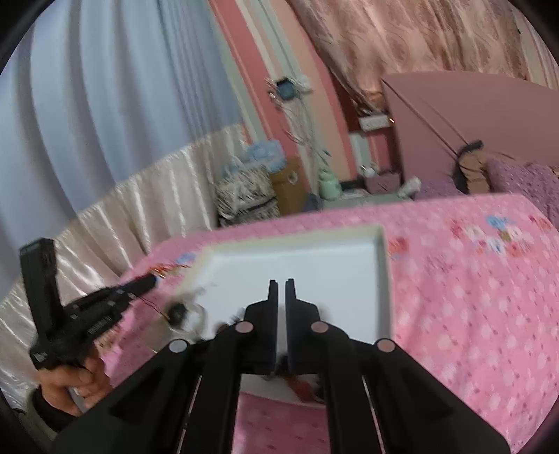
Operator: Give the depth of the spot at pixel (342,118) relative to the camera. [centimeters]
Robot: 96.4 cm
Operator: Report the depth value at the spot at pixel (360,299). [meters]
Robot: 0.238 m
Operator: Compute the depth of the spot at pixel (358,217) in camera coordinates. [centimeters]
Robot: 36.0 cm
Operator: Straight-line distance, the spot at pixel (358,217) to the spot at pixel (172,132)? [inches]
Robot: 26.3 in
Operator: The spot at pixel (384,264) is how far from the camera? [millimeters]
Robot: 258 mm
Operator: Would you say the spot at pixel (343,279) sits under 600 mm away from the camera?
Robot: yes
